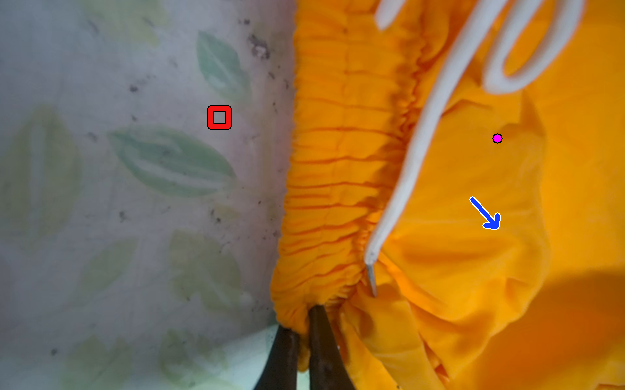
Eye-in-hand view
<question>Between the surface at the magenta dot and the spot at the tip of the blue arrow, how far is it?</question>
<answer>Around 3.5cm.</answer>
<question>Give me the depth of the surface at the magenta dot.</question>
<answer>7.7cm, roughly.</answer>
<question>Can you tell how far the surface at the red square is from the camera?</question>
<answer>It's about 7.4cm away.</answer>
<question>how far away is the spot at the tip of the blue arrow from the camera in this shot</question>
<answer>The camera is 9.0cm from the spot at the tip of the blue arrow.</answer>
